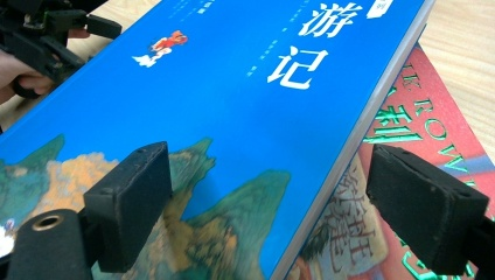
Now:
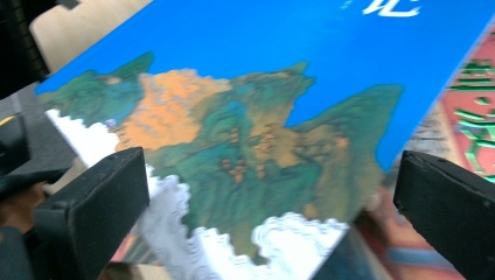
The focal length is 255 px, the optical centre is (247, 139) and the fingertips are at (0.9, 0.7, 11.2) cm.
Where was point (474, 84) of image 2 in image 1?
[393, 133]
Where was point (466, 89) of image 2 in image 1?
[385, 139]
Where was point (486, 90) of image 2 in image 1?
[404, 139]
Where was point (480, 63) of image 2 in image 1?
[397, 109]
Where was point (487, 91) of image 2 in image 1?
[405, 140]
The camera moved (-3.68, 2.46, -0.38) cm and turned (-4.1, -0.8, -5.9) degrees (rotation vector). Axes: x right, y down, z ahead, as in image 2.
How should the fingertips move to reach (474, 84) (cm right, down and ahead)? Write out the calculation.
Match in image 1: (393, 133)
Lens distortion: small
With the camera's turn undone = (393, 133) rotated by (4.1, 0.8, 5.9) degrees = (399, 130)
Parallax in x = 399 - 474 = -75 px
Pixels from centre = 399 - 247 = 152 px
Depth = (focal length * move right - pixels from centre * move ahead) / parallax = (255 * (-3.68) - 152 * (-0.38)) / (-75) = (-938.4 - (-57.76)) / (-75) = -880.64 / (-75) = 11.7 cm
Right of the camera ~ 10.6 cm
Down from the camera ~ -2.6 cm
Offset = (right, down, depth) - fingertips = (10.6, -2.6, 11.7) - (0.9, 0.7, 11.2) = (9.7, -3.3, 0.5) cm
Between the fingers? no
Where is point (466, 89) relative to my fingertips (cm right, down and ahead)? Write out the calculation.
Match in image 1: (385, 139)
Lens distortion: small
With the camera's turn undone = (385, 139) rotated by (4.1, 0.8, 5.9) degrees = (390, 135)
Parallax in x = 390 - 466 = -76 px
Pixels from centre = 390 - 247 = 143 px
Depth = (focal length * move right - pixels from centre * move ahead) / parallax = (255 * (-3.68) - 143 * (-0.38)) / (-76) = (-938.4 - (-54.34)) / (-76) = -884.06 / (-76) = 11.6 cm
Right of the camera = (x - centre x) * depth / focal length = (466 - 247) * 11.6 / 255 = 10.0 cm
Down from the camera = (y - centre y) * depth / focal length = (89 - 139) * 11.6 / 255 = -2.3 cm
Offset = (right, down, depth) - fingertips = (10.0, -2.3, 11.6) - (0.9, 0.7, 11.2) = (9.1, -3.0, 0.4) cm
Between the fingers? no
